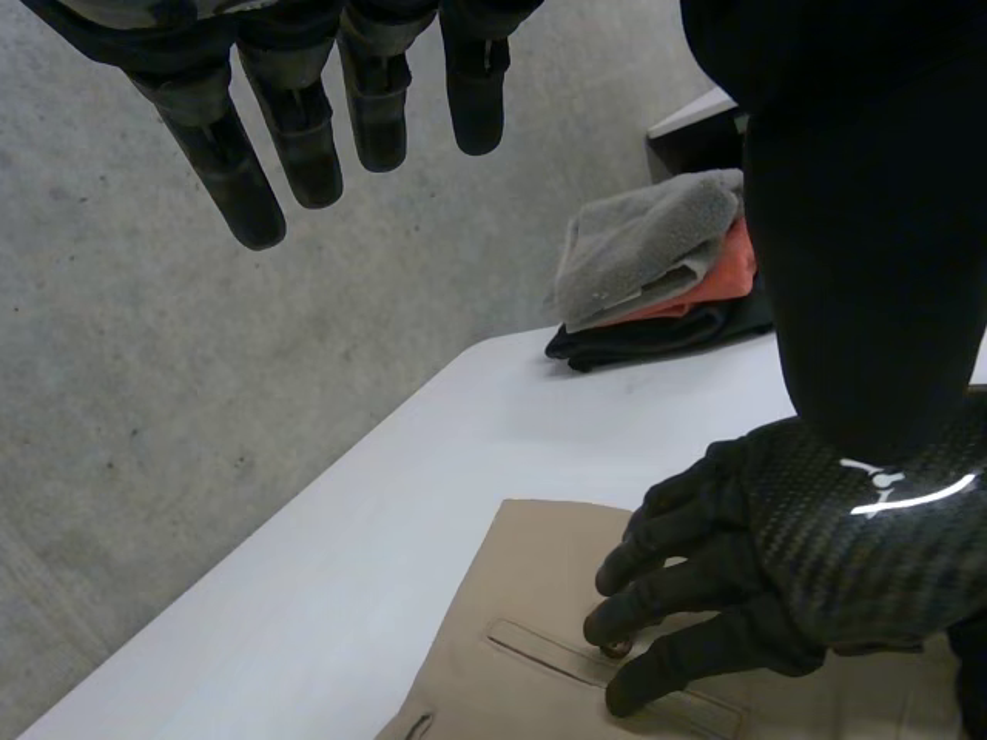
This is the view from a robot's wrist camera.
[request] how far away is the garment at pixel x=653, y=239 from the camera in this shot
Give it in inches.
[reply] about 22.3 inches
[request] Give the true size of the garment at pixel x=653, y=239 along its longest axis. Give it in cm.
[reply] about 18.9 centimetres
